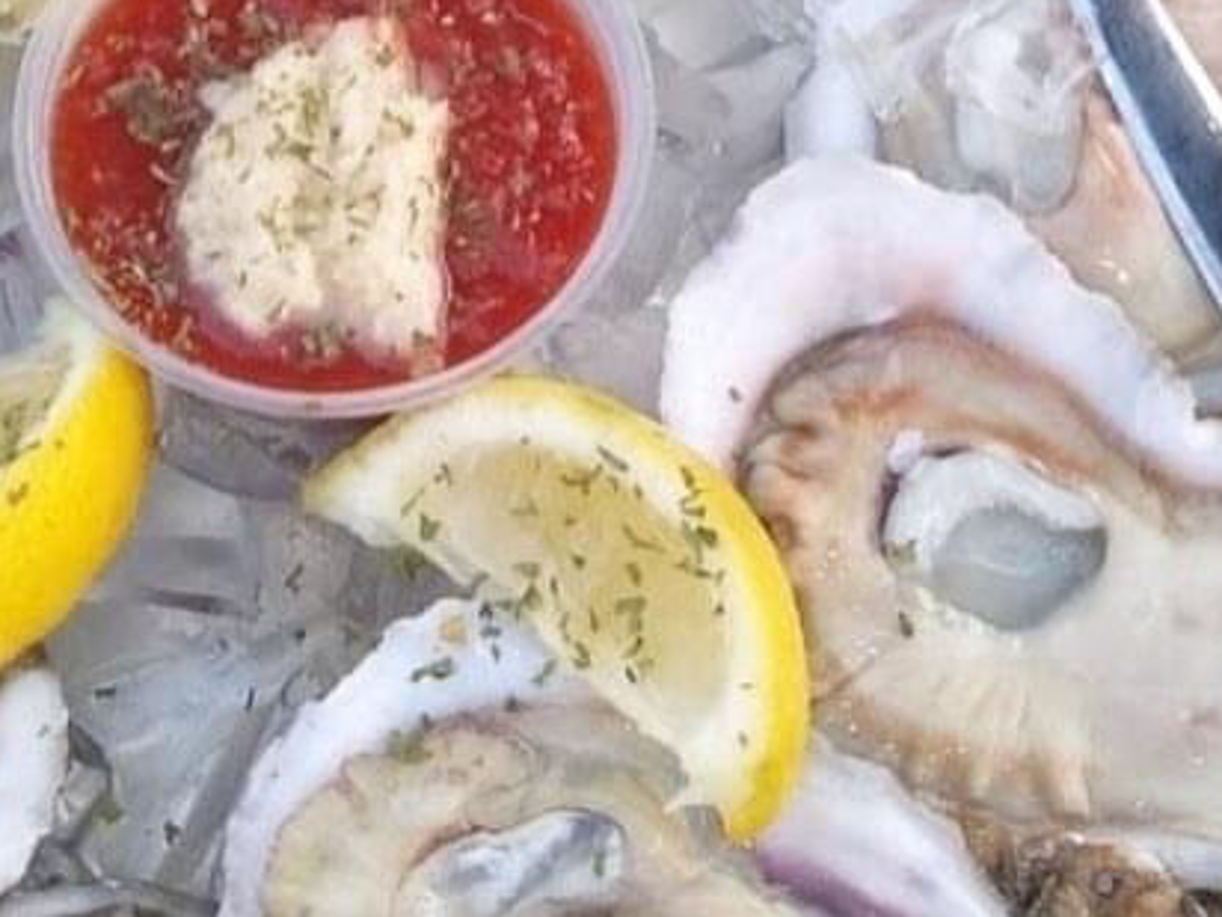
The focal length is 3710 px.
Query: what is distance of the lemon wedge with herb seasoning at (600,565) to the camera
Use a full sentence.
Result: The camera sees the lemon wedge with herb seasoning at (600,565) at a depth of 41.2 cm.
